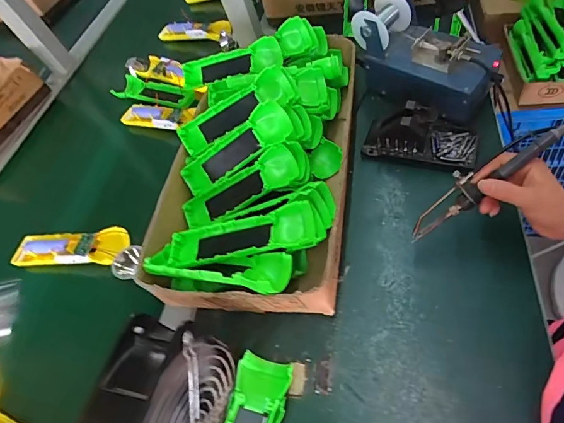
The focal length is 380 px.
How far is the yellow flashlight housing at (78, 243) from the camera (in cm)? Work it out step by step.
Opposite edges: (12, 256), (131, 243)
Actual size ≈ 16.7 cm
Apparent size = √((131 − 12)² + (256 − 243)²) = 120 px
Depth = focal length × actual size / apparent size = 380 × 16.7 / 120 = 52.9 cm
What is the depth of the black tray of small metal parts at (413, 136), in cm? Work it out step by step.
Opposite edges: (370, 127), (478, 142)
Actual size ≈ 15.6 cm
Apparent size = √((478 − 370)² + (142 − 127)²) = 109 px
Depth = focal length × actual size / apparent size = 380 × 15.6 / 109 = 54.4 cm
